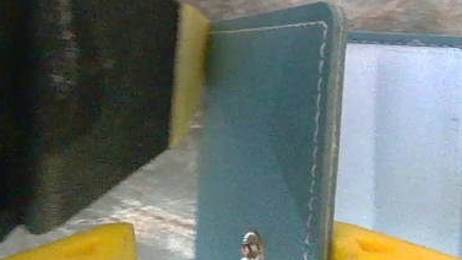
Seen from the wrist camera, the card holder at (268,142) is offset from the fingertips by 0.9 cm to the right.
Measured sideways from the fingers, the position of the shiny metal snap is 0.6 cm to the right.
The forward offset of the card holder from the gripper's fingertips along the gripper's axis is 1.3 cm.
